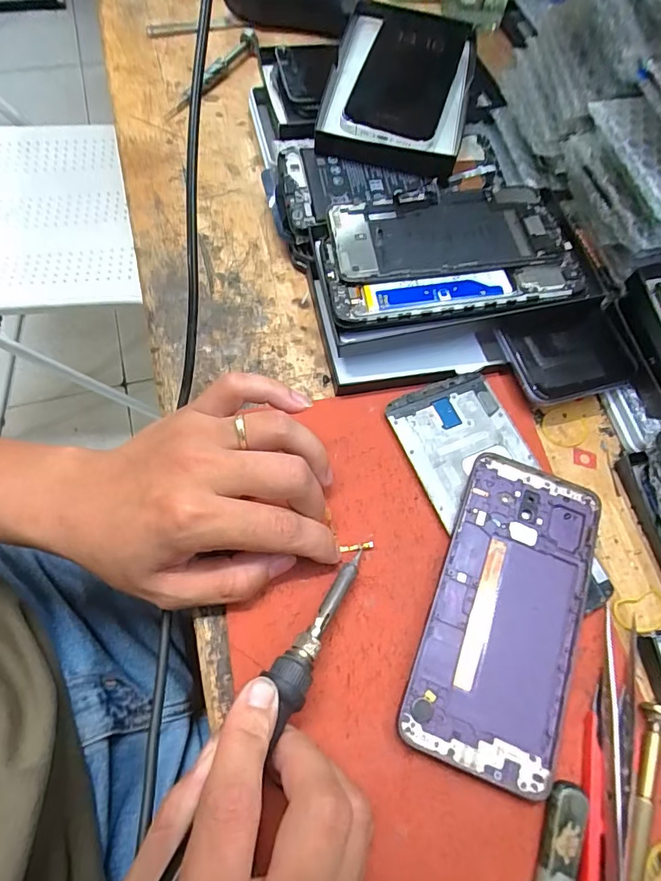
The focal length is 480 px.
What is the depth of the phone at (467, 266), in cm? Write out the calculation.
Edge pixels: (322, 270), (567, 240)
Actual size across the line of sight ≈ 15.5 cm
Apparent size = √((567 - 322)² + (270 - 240)²) = 247 px
Distance from the camera = focal length · actual size / apparent size = 480 · 15.5 / 247 = 30.1 cm
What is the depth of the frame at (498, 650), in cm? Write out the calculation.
Edge pixels: (556, 477), (467, 774)
Actual size across the line of sight ≈ 16.0 cm
Apparent size = √((556 - 467)² + (774 - 477)²) = 310 px
Distance from the camera = focal length · actual size / apparent size = 480 · 16.0 / 310 = 24.8 cm
